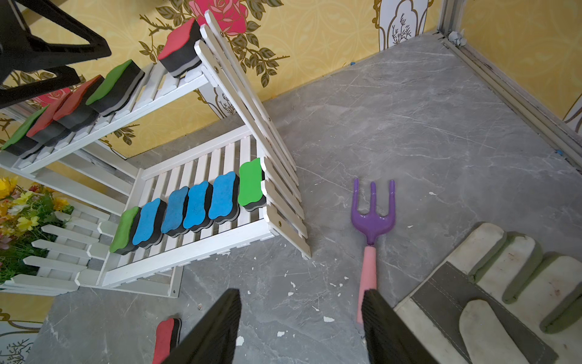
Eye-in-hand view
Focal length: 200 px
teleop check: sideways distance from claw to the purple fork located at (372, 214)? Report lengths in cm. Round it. right: 13
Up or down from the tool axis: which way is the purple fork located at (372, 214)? down
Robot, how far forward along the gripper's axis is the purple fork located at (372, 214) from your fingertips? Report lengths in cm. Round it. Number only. 23
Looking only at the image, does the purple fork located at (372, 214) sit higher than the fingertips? yes
